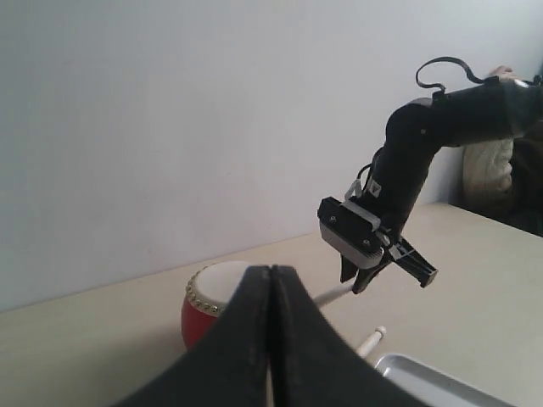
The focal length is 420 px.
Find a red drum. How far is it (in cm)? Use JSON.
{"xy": [212, 287], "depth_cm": 50.6}
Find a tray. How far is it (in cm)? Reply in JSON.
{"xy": [434, 387], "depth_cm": 48.8}
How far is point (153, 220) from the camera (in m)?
0.705
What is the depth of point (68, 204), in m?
0.627
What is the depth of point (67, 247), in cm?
64.8
